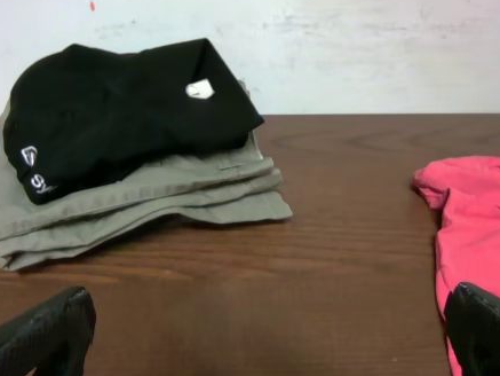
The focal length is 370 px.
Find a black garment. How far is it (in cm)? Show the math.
Pixel: (106, 115)
Edge pixels: (3, 139), (231, 74)
Size in pixels = sqrt((231 - 3)^2 + (139 - 74)^2) = 237 px
Physical size ≈ 22.8 cm
Distance = focal length * physical size / size in pixels = 370 * 22.8 / 237 = 35.6 cm
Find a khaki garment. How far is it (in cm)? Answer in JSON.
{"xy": [214, 188], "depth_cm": 35.8}
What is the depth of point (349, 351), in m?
0.26
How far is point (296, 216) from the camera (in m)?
0.39
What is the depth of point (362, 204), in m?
0.41
